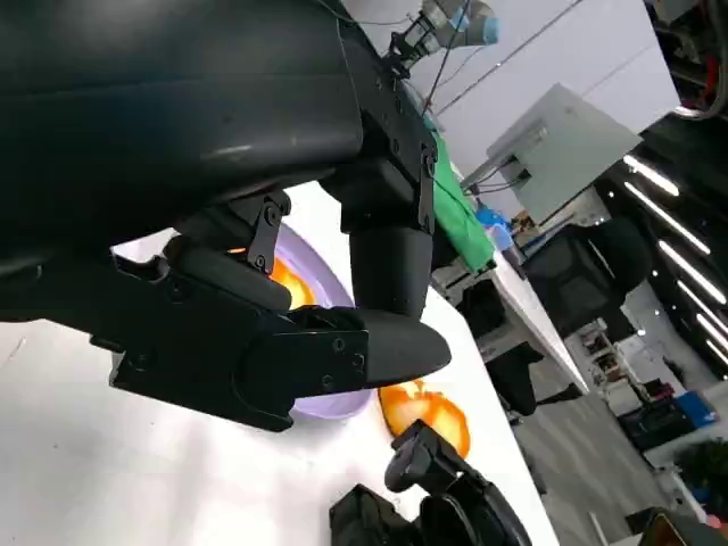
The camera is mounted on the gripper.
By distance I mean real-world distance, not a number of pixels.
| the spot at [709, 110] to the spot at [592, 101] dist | 2.897 m. |
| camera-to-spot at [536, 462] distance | 2.811 m. |
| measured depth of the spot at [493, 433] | 0.621 m. |
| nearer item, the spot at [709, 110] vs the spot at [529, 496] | The spot at [529, 496]. |
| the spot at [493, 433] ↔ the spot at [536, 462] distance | 2.551 m. |
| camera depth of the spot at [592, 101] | 2.169 m. |
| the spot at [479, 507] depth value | 0.250 m. |
